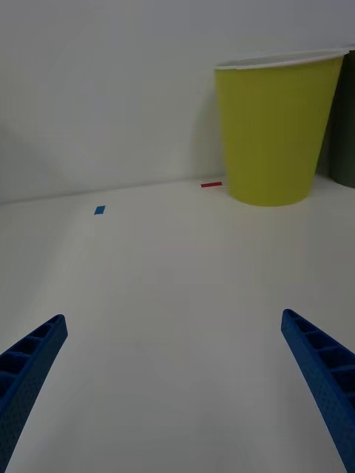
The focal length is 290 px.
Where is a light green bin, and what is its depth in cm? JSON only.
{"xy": [276, 133], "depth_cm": 44.3}
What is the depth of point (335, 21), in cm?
52.7
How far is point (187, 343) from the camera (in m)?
0.30
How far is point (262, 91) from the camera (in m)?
0.41
